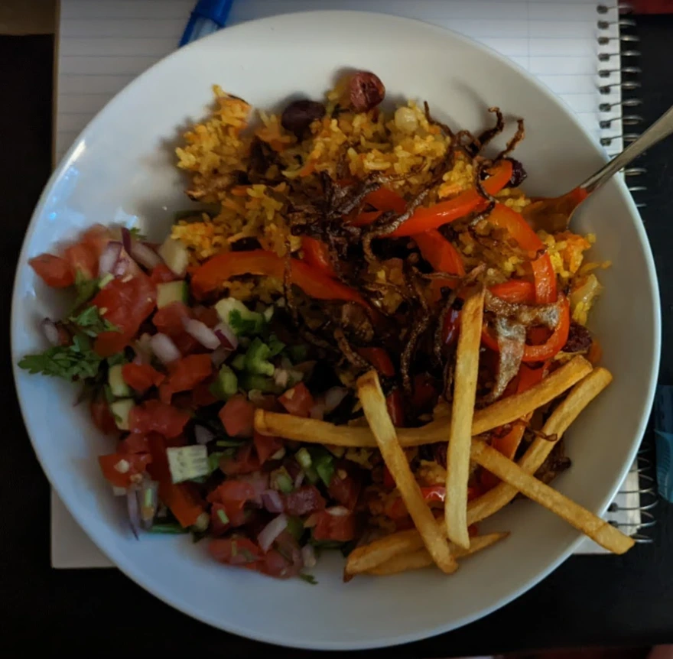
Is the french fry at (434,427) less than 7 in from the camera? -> No.
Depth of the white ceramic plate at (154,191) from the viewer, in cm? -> It's 39.6 cm away.
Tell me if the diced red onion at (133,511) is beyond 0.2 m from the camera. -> Yes.
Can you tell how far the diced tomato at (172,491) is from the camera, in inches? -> Depth: 14.8 in.
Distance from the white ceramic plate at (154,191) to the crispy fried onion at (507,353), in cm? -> Approximately 15.9 cm.
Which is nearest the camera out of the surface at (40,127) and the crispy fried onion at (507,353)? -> It looks like the crispy fried onion at (507,353) is nearer.
